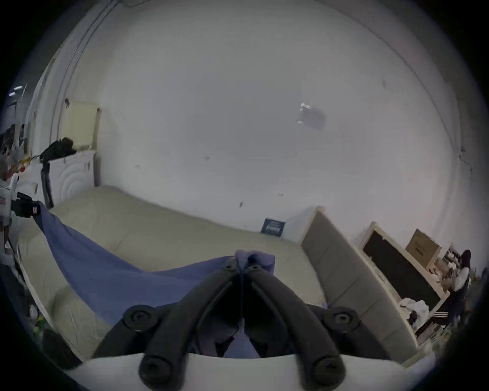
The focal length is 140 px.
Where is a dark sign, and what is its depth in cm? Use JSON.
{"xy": [272, 226], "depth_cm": 118.1}
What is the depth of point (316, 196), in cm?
109.4
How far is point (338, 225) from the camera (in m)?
1.174
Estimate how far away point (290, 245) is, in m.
1.060
